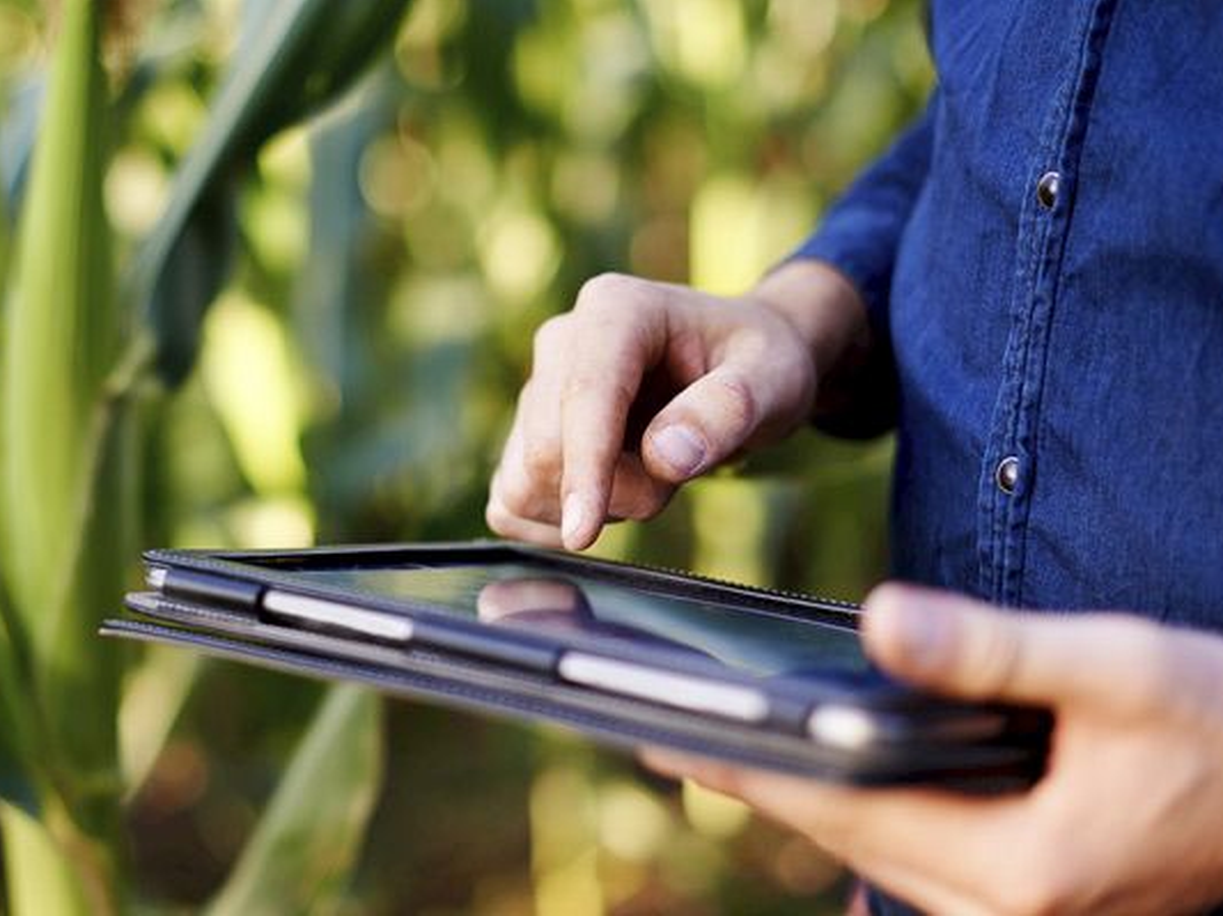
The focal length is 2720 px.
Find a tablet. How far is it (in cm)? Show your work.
Location: (590, 653)
Edge pixels: (150, 577), (1045, 735)
Apparent size = √((1045 - 150)² + (735 - 577)²) = 909 px
True size ≈ 23.9 cm
Depth = focal length × true size / apparent size = 2720 × 23.9 / 909 = 71.5 cm
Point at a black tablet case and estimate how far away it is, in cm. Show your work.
Location: (570, 703)
Edge pixels: (108, 620), (1031, 779)
Apparent size = √((1031 - 108)² + (779 - 620)²) = 937 px
True size ≈ 23.1 cm
Depth = focal length × true size / apparent size = 2720 × 23.1 / 937 = 67.1 cm
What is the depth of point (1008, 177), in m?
0.843
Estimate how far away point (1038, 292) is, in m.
0.819
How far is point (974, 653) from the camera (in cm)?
63.1
